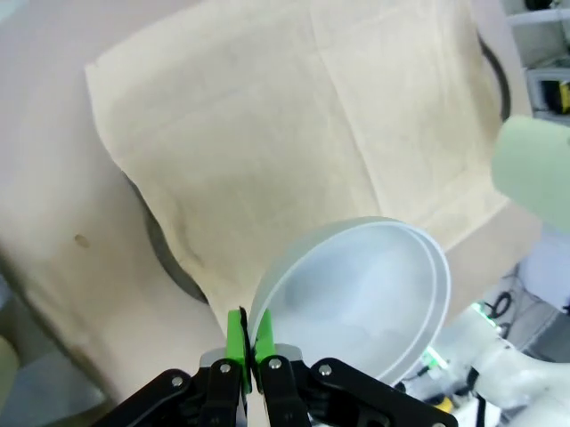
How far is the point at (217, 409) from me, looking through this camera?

3.2 in

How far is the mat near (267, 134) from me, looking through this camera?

10.8 in

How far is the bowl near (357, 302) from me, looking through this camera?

6.7 in

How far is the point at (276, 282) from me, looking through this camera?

4.9 in

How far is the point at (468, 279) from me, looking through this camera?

16.1 in

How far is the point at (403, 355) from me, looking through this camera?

6.6 in

